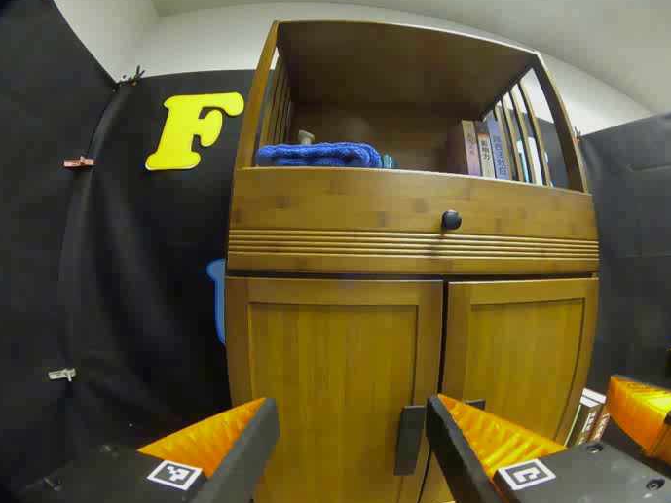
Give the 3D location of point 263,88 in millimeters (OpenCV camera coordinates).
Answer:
(-133, -333, 480)

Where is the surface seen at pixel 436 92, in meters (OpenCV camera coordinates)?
(0.280, -0.512, 0.742)

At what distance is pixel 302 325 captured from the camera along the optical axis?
386mm

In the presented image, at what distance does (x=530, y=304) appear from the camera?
15.13 inches

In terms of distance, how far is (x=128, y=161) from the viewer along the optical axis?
798 mm

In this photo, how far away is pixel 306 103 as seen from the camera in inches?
33.32

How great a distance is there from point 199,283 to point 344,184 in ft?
1.92

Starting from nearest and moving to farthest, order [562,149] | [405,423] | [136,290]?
[405,423], [562,149], [136,290]

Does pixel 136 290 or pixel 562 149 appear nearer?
pixel 562 149

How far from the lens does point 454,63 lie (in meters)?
0.59

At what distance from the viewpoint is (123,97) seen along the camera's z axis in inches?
32.42

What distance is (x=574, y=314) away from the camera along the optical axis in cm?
38.2

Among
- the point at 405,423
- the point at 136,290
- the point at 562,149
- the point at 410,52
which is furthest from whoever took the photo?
the point at 136,290

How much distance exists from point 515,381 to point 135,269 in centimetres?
95.2

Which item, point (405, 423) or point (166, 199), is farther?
point (166, 199)

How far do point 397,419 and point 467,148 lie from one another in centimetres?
66.7

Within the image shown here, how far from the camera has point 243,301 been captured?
38.2cm

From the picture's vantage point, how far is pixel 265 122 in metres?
0.55

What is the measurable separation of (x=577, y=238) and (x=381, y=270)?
1.078 feet

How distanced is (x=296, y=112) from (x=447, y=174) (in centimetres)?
63.3

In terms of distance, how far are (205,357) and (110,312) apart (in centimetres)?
33.1

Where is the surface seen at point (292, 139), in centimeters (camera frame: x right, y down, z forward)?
(-12.5, -36.2, 83.3)

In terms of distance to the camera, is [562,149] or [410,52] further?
[410,52]
